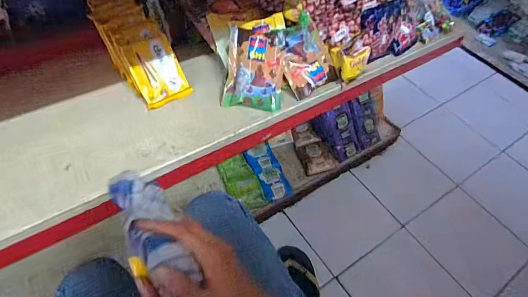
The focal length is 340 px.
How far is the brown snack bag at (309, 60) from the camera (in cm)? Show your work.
Edge pixels: (305, 9), (297, 100)
Actual span ≈ 18.8 cm
Span in pixels = √((305 − 297)² + (100 − 9)²) = 91 px
Depth = focal length × actual span / span in pixels = 340 × 18.8 / 91 = 70.2 cm
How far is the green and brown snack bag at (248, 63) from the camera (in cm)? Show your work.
Edge pixels: (260, 24), (260, 110)
Actual span ≈ 17.1 cm
Span in pixels = 110 − 24 = 86 px
Depth = focal length × actual span / span in pixels = 340 × 17.1 / 86 = 67.6 cm
